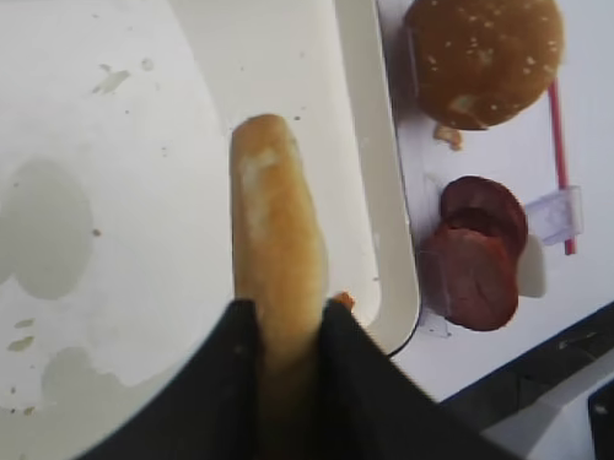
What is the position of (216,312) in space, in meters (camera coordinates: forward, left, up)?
(0.309, 0.046, -0.042)

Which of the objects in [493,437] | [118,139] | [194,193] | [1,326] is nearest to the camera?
[1,326]

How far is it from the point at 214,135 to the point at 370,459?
0.250m

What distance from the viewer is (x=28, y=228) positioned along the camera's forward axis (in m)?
0.255

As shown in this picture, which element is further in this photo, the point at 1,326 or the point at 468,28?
the point at 468,28

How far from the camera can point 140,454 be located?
0.067 m

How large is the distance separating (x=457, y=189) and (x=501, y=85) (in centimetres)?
8.8

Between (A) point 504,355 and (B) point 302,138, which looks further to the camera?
(A) point 504,355

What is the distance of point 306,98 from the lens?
0.328 meters

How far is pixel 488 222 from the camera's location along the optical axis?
35.6 cm

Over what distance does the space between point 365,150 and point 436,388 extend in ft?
0.557

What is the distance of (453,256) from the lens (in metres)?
0.349

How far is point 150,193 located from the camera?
0.284 metres

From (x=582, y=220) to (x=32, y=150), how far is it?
1.306 ft

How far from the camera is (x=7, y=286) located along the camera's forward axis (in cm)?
25.3

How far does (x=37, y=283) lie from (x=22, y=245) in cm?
1.8

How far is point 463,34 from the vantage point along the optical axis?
304mm

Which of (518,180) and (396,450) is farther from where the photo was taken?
(518,180)

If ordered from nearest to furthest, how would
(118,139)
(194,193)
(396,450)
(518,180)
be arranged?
(396,450)
(118,139)
(194,193)
(518,180)

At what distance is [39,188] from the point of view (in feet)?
0.841

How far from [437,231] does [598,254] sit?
211mm

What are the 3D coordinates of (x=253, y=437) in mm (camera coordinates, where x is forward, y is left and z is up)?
(107, 9, -36)

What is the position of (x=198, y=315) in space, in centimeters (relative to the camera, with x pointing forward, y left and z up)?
(30.3, 5.5, -4.3)
